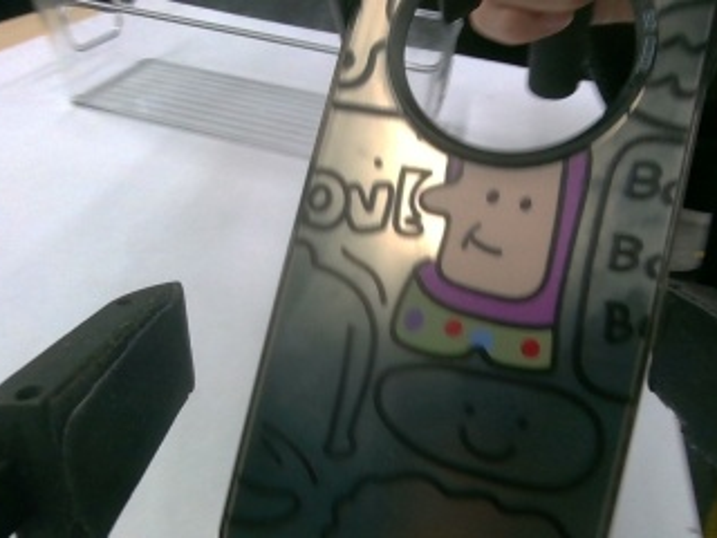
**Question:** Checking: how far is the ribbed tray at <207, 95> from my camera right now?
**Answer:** 360 millimetres

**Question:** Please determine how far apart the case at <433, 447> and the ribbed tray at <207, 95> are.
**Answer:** 332 millimetres

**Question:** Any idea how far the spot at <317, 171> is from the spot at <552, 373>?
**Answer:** 68 millimetres

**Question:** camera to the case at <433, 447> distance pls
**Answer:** 103 millimetres

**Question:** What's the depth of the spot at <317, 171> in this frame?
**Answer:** 115 millimetres

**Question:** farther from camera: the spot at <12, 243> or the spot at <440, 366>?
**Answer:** the spot at <12, 243>

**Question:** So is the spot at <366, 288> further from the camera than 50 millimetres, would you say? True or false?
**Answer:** true

